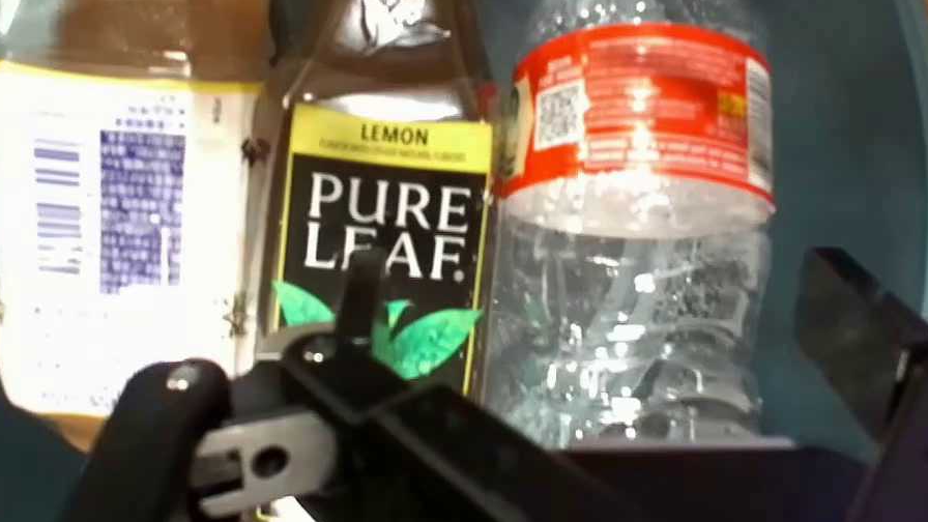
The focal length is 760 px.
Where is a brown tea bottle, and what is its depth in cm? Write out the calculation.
Location: (371, 126)
Edges: (257, 111), (480, 111)
Apparent span = 480 − 257 = 223 px
Real span ≈ 5.5 cm
Distance = focal length × real span ÷ apparent span = 760 × 5.5 ÷ 223 = 18.7 cm
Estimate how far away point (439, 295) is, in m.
0.188
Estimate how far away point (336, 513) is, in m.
0.111
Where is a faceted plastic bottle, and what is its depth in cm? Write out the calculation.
Location: (633, 183)
Edges: (505, 150), (770, 167)
Apparent span = √((770 − 505)² + (167 − 150)²) = 266 px
Real span ≈ 6.2 cm
Distance = focal length × real span ÷ apparent span = 760 × 6.2 ÷ 266 = 17.7 cm
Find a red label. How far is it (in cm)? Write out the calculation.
Location: (638, 95)
Edges: (509, 107), (770, 114)
Apparent span = √((770 − 509)² + (114 − 107)²) = 261 px
Real span ≈ 6.2 cm
Distance = focal length × real span ÷ apparent span = 760 × 6.2 ÷ 261 = 18.1 cm
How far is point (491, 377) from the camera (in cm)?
18.7
